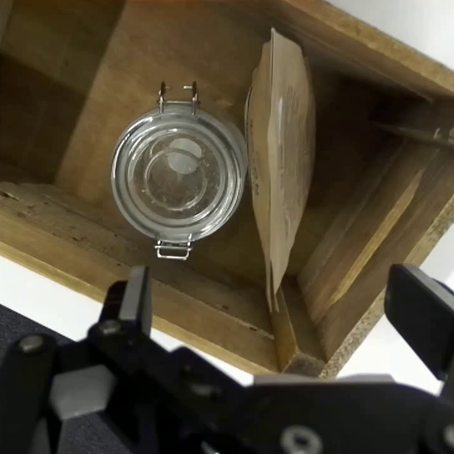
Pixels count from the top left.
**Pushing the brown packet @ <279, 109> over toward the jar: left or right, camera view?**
left

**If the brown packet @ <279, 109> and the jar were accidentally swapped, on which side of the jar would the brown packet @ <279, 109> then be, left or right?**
left

